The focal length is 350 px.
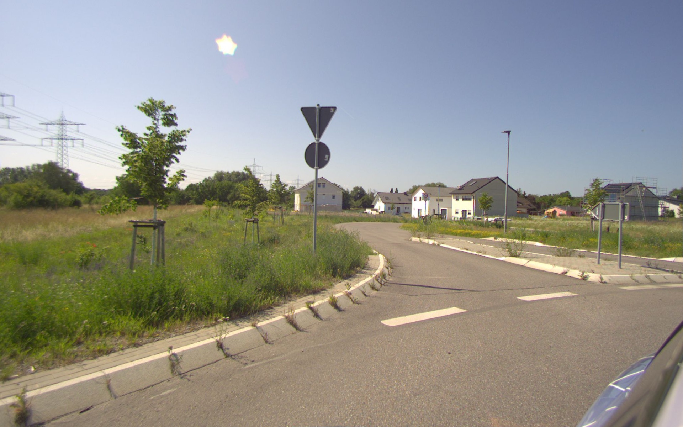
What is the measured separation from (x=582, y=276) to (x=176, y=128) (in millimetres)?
9940

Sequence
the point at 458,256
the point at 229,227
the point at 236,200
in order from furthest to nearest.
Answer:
1. the point at 229,227
2. the point at 236,200
3. the point at 458,256

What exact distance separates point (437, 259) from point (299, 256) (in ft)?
17.7

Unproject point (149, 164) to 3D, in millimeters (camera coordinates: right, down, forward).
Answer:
(-3835, -878, 7228)

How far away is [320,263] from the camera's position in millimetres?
7248

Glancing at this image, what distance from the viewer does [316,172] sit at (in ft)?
25.8

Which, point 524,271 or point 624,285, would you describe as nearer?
point 624,285

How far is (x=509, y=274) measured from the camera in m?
8.49

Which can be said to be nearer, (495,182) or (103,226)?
(103,226)

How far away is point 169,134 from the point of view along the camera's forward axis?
773 centimetres

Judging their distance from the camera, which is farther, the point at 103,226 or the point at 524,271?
the point at 103,226

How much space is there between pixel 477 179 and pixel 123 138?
75419 millimetres

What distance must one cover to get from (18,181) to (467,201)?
74514mm

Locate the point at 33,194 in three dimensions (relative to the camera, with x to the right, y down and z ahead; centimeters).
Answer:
(-4346, -214, 5059)

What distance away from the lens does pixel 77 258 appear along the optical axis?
1178cm

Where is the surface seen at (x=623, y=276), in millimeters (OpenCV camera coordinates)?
(6610, 1495, 8143)

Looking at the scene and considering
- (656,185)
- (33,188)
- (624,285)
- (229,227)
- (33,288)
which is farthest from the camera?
(656,185)

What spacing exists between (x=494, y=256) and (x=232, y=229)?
2065 cm

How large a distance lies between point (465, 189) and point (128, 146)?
73080 millimetres

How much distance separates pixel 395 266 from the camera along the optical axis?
30.3 ft

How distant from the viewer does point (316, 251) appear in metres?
7.95

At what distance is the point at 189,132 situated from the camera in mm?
7944

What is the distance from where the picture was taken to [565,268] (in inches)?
357
